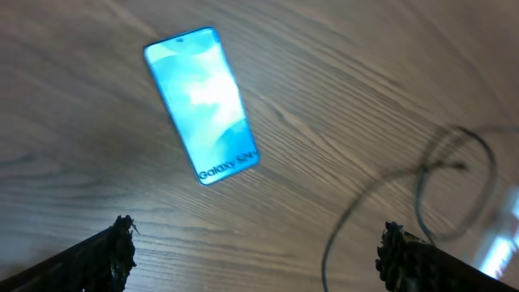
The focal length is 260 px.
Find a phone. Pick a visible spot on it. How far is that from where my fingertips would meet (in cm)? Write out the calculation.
Where the fingertips would meet: at (257, 239), depth ≈ 9.5 cm
Phone: at (186, 60), depth ≈ 26.4 cm
Ahead = object depth - fingertip depth = 26.4 - 9.5 = 16.9 cm
Right of the fingertips ≈ -7.3 cm
Down from the fingertips ≈ -12.0 cm
Total distance = sqrt(ahead^2 + right^2 + down^2) = sqrt(16.9^2 + (-7.3)^2 + (-12.0)^2) = 22.0 cm
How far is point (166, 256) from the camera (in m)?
0.309
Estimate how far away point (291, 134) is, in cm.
32.8
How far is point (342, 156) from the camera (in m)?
0.360
